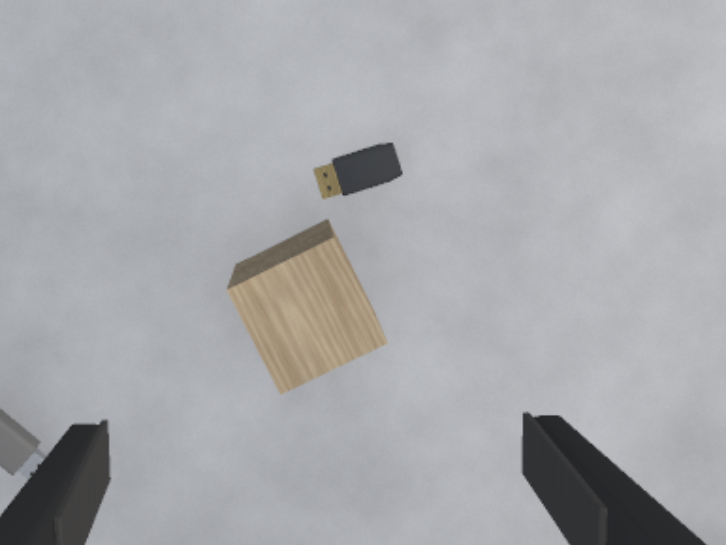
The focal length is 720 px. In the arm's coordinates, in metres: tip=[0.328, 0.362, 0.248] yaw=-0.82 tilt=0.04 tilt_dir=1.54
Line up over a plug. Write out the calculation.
Plug: pixel (358, 171)
Where the gripper would land: (301, 264)
Offset right in the picture: about 0.026 m
Offset up in the picture: about 0.032 m
Picture right, in the arm's axes = (cos(yaw), sin(yaw)) = (cos(-0.82), sin(-0.82)) = (0.682, -0.731)
Picture up, in the arm's axes = (-sin(yaw), cos(yaw)) = (0.731, 0.682)
Move = offset right * picture right + offset up * picture up = 0.026 * (0.682, -0.731) + 0.032 * (0.731, 0.682) = (0.041, 0.003) m
New position = tip + move = (0.328, 0.362) + (0.041, 0.003) = (0.369, 0.365) m
Distance to move = sqrt(0.041^2 + 0.003^2) = 0.041 m
Lined up already (within 0.02 m)? 0.041 >= 0.02, so no
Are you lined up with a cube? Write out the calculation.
Cube: pixel (305, 307)
Where the gripper would land: (301, 264)
Offset right in the picture: about 0.001 m
Offset up in the picture: about -0.018 m
Picture right, in the arm's axes = (cos(yaw), sin(yaw)) = (cos(-0.82), sin(-0.82)) = (0.682, -0.731)
Picture up, in the arm's axes = (-sin(yaw), cos(yaw)) = (0.731, 0.682)
Move = offset right * picture right + offset up * picture up = 0.001 * (0.682, -0.731) + (-0.018) * (0.731, 0.682) = (-0.012, -0.013) m
New position = tip + move = (0.328, 0.362) + (-0.012, -0.013) = (0.316, 0.349) m
Distance to move = sqrt((-0.012)^2 + (-0.013)^2) = 0.018 m
Lined up (within 0.02 m)? 0.018 < 0.02, so yes
